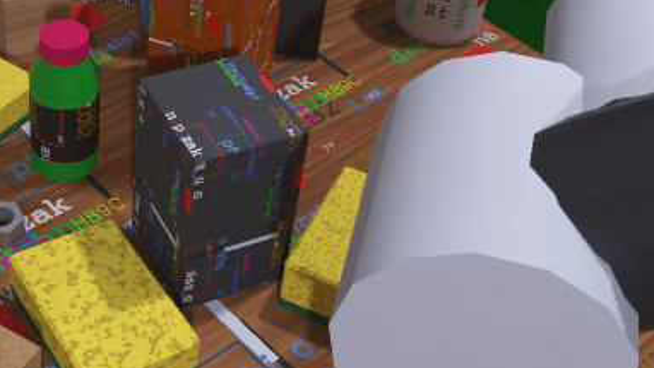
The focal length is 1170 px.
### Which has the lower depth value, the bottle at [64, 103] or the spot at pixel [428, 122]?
spot at pixel [428, 122]

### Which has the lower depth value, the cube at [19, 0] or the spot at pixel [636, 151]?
spot at pixel [636, 151]

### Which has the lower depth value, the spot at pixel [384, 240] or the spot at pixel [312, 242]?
spot at pixel [384, 240]

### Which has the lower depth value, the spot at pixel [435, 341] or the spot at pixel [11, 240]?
spot at pixel [435, 341]

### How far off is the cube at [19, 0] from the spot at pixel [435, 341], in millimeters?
475

